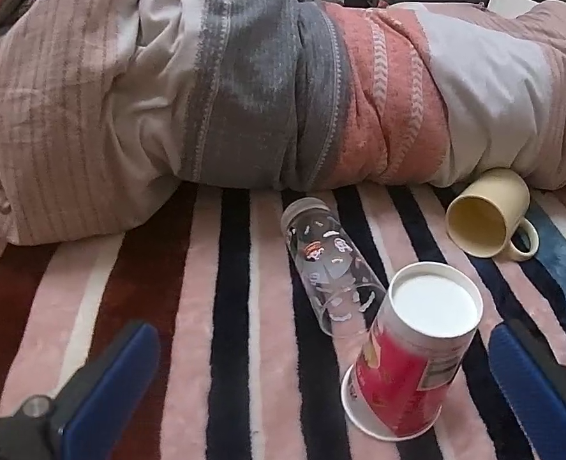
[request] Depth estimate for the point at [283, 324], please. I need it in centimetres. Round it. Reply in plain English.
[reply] The range from the camera to the point at [283, 324] is 34 cm.
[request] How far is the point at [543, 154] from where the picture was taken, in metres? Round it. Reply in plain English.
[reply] In camera coordinates, the point at [543, 154] has a depth of 0.39 m.
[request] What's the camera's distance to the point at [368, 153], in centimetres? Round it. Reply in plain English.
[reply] The depth of the point at [368, 153] is 41 cm.
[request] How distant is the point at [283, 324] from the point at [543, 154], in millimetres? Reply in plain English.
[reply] A straight line from the point at [543, 154] to the point at [283, 324] would be 364 mm long.
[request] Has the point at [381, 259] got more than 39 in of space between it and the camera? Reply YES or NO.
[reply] NO
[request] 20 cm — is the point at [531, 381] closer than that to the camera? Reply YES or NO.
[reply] YES
